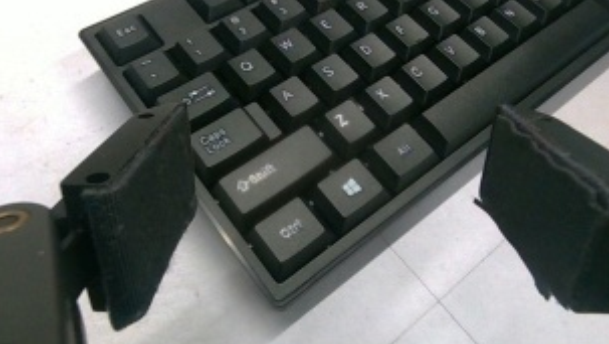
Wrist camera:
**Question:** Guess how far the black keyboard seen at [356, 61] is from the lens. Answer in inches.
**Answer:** 6.5in

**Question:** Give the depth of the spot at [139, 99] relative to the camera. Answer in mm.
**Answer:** 153mm

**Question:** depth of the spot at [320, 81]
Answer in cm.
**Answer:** 15.8cm

